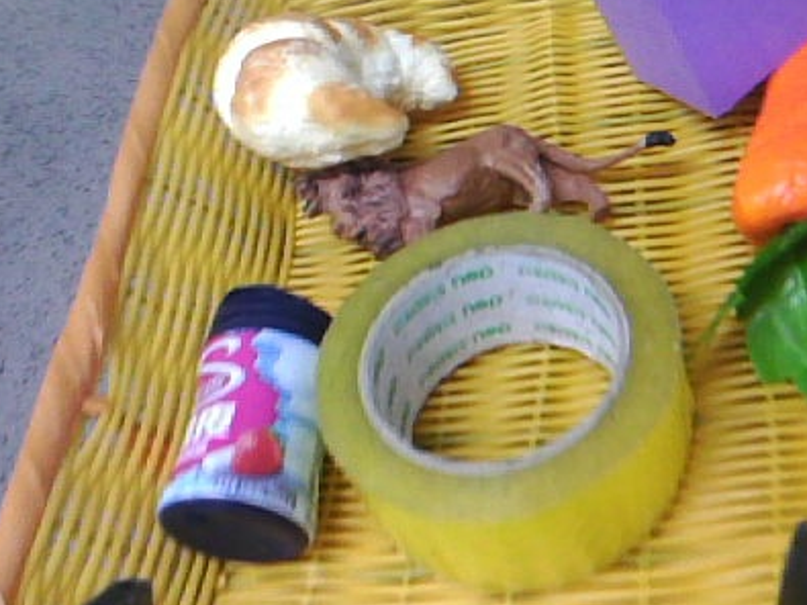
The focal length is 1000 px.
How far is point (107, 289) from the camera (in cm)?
34.5
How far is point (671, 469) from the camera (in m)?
0.295
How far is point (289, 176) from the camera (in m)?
0.415
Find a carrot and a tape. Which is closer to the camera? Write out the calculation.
Carrot: at (799, 168), depth ≈ 32.4 cm
Tape: at (536, 520), depth ≈ 26.9 cm
Comparison: 26.9 < 32.4
Closer: tape
